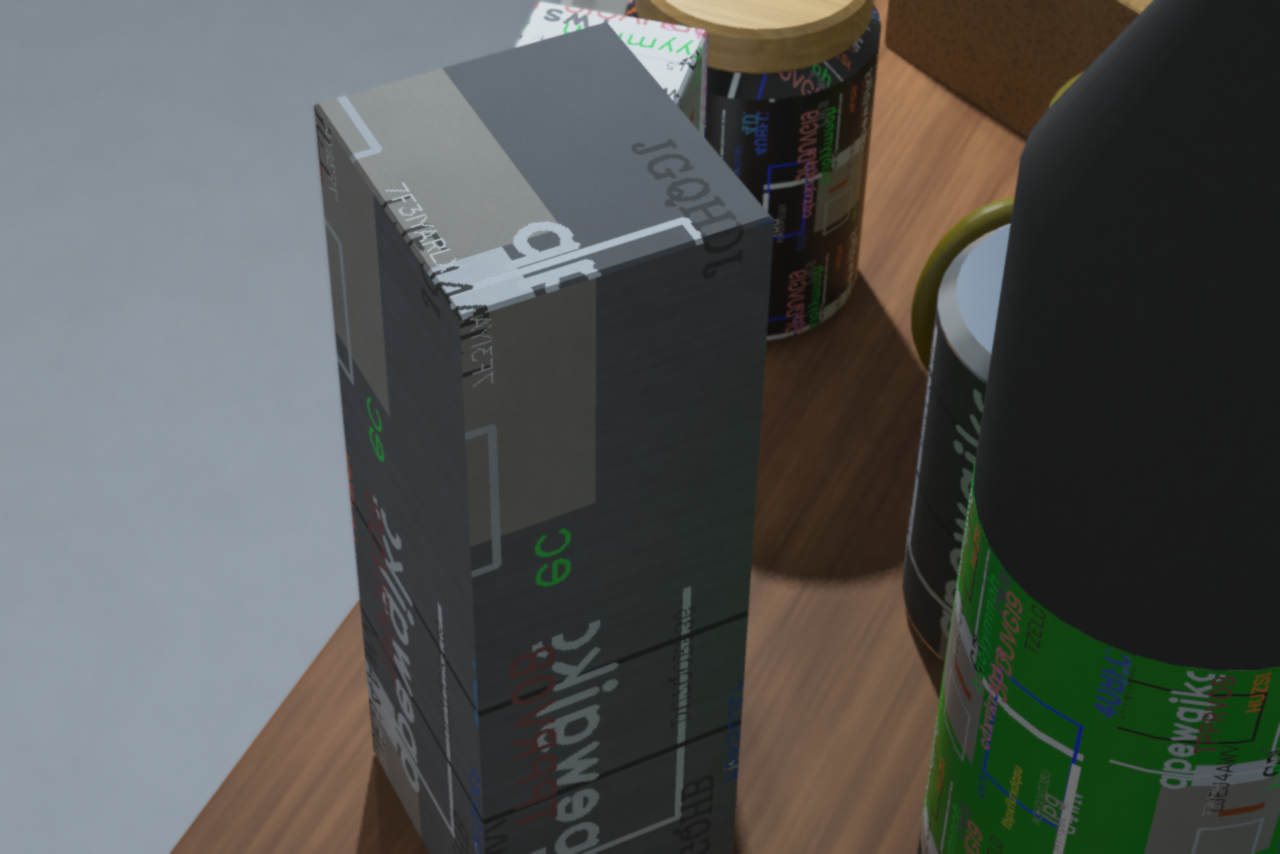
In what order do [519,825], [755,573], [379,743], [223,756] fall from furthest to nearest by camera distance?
1. [223,756]
2. [755,573]
3. [379,743]
4. [519,825]

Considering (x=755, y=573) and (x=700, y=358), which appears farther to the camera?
(x=755, y=573)

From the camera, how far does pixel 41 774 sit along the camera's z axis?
5.135 ft

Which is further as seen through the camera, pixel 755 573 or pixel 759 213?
pixel 755 573

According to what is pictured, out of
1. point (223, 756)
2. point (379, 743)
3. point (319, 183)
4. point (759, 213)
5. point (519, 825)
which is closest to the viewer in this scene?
point (759, 213)

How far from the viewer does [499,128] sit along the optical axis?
1.672 feet

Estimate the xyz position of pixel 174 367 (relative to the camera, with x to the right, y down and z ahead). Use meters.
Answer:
(-0.330, -0.042, 1.826)

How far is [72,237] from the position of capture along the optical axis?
1926mm

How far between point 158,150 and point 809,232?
1340 mm

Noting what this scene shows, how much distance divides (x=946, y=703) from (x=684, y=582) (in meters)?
0.06

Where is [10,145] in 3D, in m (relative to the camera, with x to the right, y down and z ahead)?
(-0.490, -0.219, 2.004)

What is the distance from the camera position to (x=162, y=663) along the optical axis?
1.63 meters

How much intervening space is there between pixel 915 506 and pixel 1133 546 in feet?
0.67

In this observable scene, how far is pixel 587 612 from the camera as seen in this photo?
0.54 meters

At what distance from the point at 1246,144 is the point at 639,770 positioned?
0.767 ft

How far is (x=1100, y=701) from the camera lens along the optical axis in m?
0.49

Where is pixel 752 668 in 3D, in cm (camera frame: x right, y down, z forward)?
(3.0, 6.4, 68.2)

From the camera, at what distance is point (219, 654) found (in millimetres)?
1635

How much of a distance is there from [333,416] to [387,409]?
1.26 metres

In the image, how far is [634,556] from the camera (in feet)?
1.77

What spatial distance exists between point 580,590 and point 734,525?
0.04 m

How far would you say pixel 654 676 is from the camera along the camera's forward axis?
56.9cm

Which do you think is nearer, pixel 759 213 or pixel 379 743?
pixel 759 213
